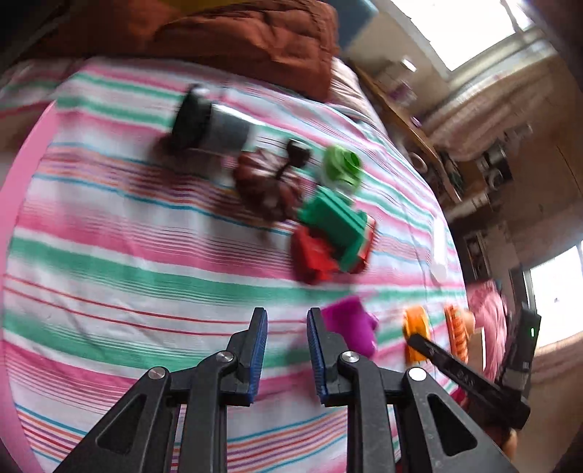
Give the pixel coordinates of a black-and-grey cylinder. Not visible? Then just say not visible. (211, 123)
